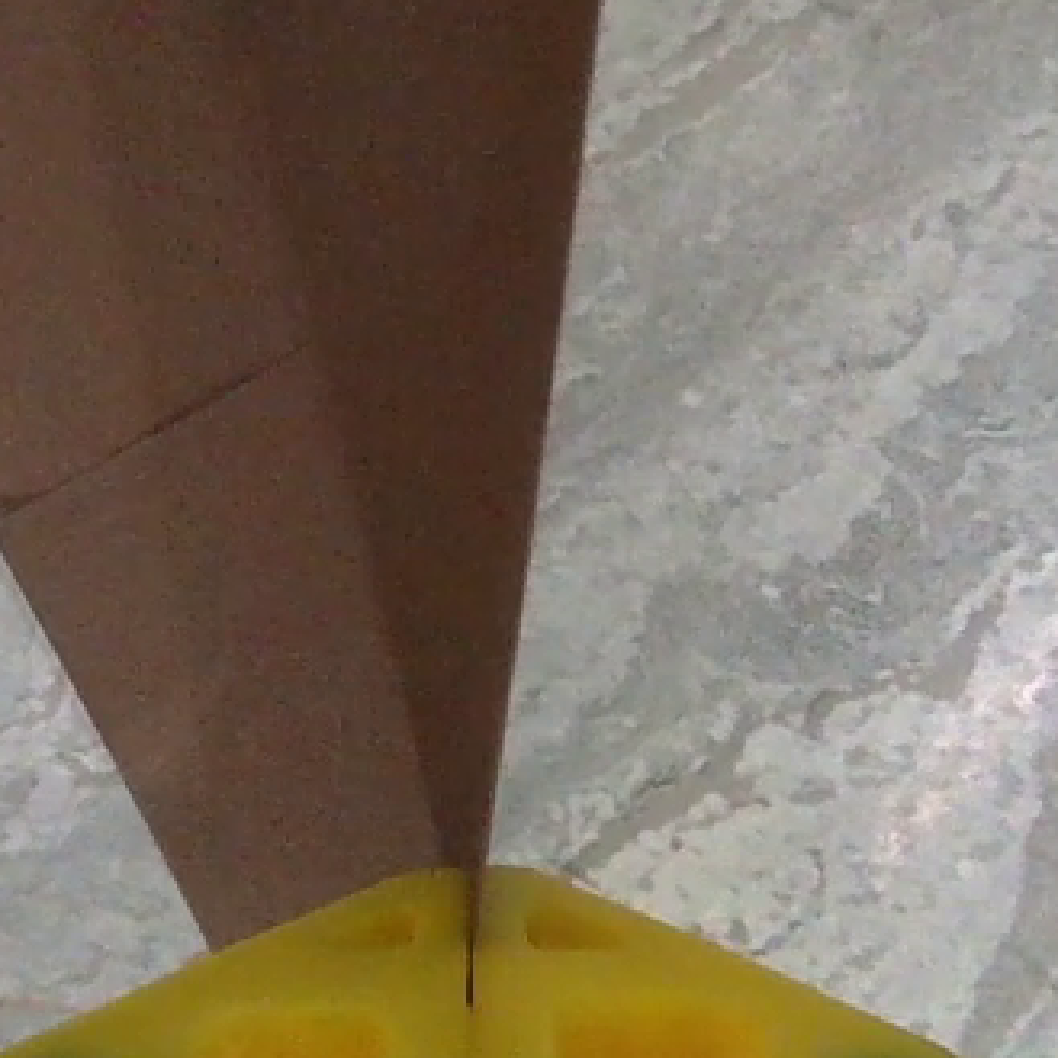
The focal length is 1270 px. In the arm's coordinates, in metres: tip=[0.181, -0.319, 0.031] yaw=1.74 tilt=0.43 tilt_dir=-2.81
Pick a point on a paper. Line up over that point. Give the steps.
Paper: at (271, 181)
Spot straight below the gripper: (477, 874)
Offset right in the image ≈ -0.016 m
Offset up in the image ≈ 0.060 m
Image right, in the arm's axes = (cos(yaw), sin(yaw)) = (cos(1.74), sin(1.74)) = (-0.168, 0.986)
Image up, in the arm's axes = (-sin(yaw), cos(yaw)) = (-0.986, -0.168)
Move = offset right * image right + offset up * image up = -0.016 * (-0.168, 0.986) + 0.060 * (-0.986, -0.168) = (-0.056, -0.026) m
Goal = tip + move = (0.181, -0.319) + (-0.056, -0.026) = (0.125, -0.345) m
Distance to move = sqrt((-0.056)^2 + (-0.026)^2) = 0.062 m
Already lined up (within 0.02 m)? 0.062 >= 0.02, so no
